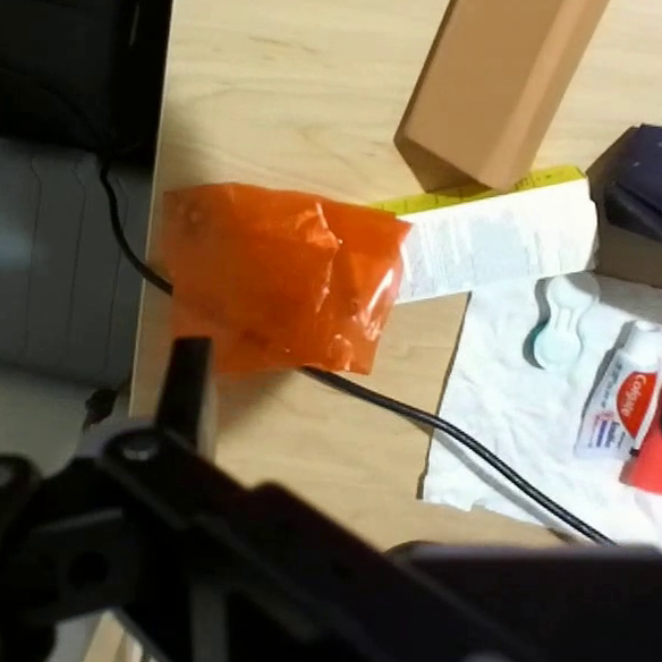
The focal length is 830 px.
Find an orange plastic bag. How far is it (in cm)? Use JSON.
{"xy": [281, 257], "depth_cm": 45.4}
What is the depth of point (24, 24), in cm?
97.9
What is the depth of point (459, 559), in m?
0.098
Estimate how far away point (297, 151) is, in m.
0.474
